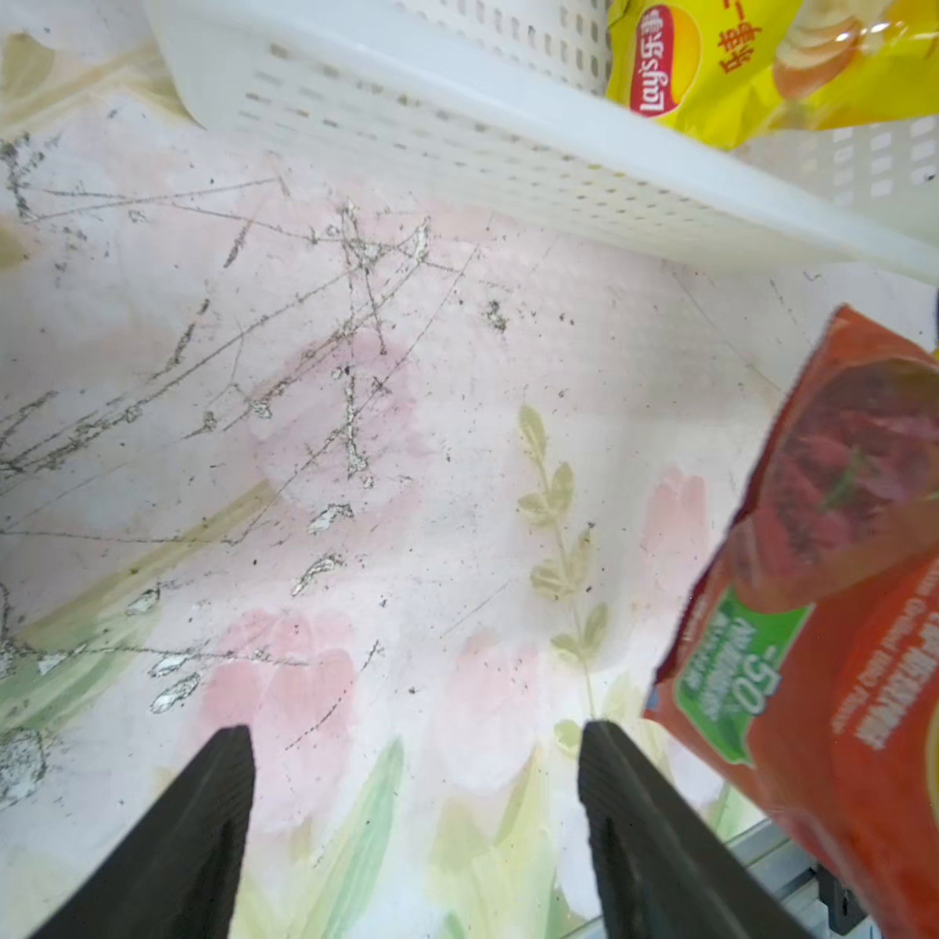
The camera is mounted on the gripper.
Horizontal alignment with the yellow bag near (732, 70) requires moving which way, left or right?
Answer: I'm going with right.
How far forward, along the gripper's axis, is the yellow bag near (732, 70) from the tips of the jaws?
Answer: 0.195m ahead.
